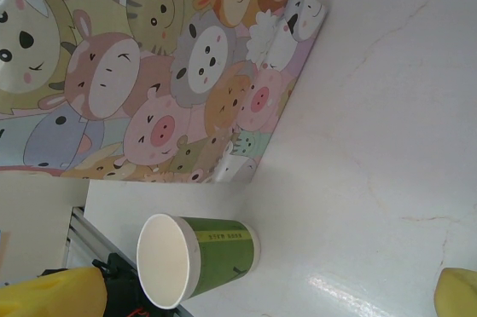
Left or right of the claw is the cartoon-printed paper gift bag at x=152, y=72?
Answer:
With respect to the fingers, the cartoon-printed paper gift bag at x=152, y=72 is located on the left.
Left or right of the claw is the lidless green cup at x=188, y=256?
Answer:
With respect to the fingers, the lidless green cup at x=188, y=256 is located on the left.
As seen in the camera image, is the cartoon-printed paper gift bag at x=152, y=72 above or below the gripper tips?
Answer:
The cartoon-printed paper gift bag at x=152, y=72 appears above the gripper tips in the camera image.
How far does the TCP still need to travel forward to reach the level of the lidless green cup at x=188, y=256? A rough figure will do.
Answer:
The forward offset of the lidless green cup at x=188, y=256 from the gripper's fingertips along the approach axis is 15cm.
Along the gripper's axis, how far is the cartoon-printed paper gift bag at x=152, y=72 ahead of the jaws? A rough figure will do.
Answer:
Ignoring sideways offset, the cartoon-printed paper gift bag at x=152, y=72 is ahead of the fingertips along the approach axis by 16cm.
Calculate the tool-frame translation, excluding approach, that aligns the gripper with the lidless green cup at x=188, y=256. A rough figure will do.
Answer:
The sideways and vertical offset from the gripper's axis to the lidless green cup at x=188, y=256 is 7cm left and 13cm down.
